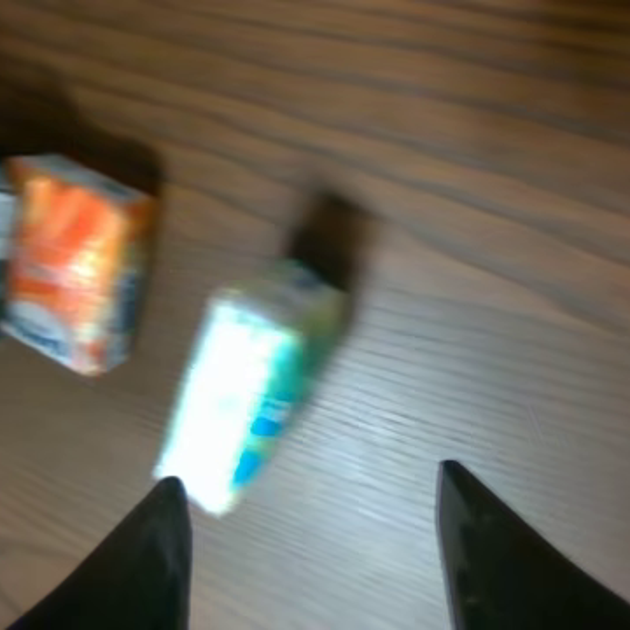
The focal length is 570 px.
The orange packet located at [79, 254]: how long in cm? approx. 7.7 cm
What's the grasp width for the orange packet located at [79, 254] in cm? approx. 4.8 cm
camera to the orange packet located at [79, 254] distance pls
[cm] approx. 20.5 cm
